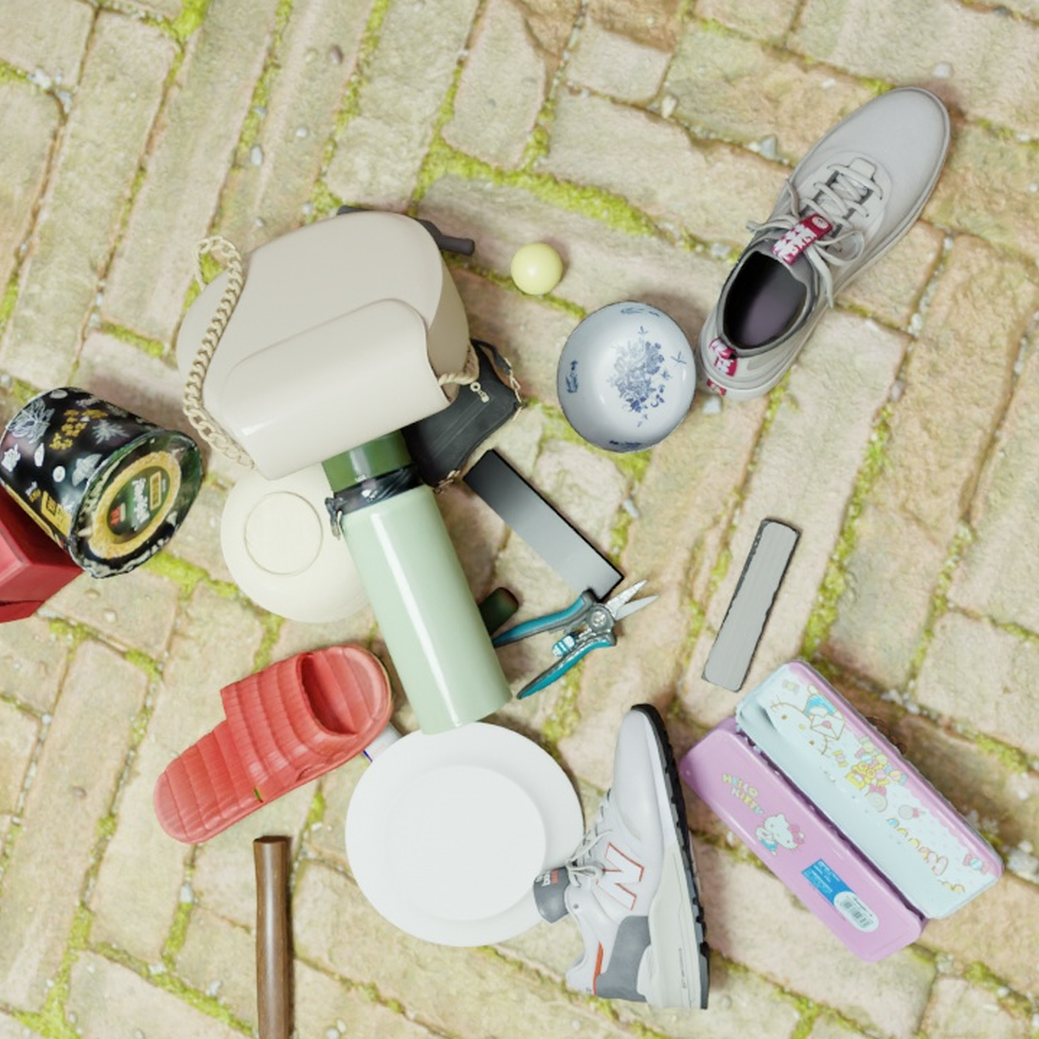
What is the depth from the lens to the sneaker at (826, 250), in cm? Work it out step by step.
Opposite edges: (943, 102), (703, 381)
Physical span parallel to the image plane ≈ 26.4 cm
Span in the image = sqrt((943 - 703)^2 + (381 - 102)^2) = 368 px
Focal length ≈ 1320 px
Depth = focal length * physical span / span in the image = 1320 * 26.4 / 368 = 94.7 cm
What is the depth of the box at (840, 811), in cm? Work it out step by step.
Opposite edges: (737, 704), (949, 916)
Physical span parallel to the image plane ≈ 22.1 cm
Span in the image = sqrt((949 - 737)^2 + (916 - 704)^2) = 300 px
Depth = focal length * physical span / span in the image = 1320 * 22.1 / 300 = 97.2 cm
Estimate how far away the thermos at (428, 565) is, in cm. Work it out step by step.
Opposite edges: (357, 446), (469, 724)
Physical span parallel to the image plane ≈ 22.8 cm
Span in the image = sqrt((469 - 357)^2 + (724 - 446)^2) = 300 px
Depth = focal length * physical span / span in the image = 1320 * 22.8 / 300 = 100.3 cm
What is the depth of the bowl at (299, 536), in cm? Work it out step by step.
Opposite edges: (255, 472), (303, 622)
Physical span parallel to the image plane ≈ 12.7 cm
Span in the image = sqrt((303 - 255)^2 + (622 - 472)^2) = 157 px
Depth = focal length * physical span / span in the image = 1320 * 12.7 / 157 = 106.8 cm
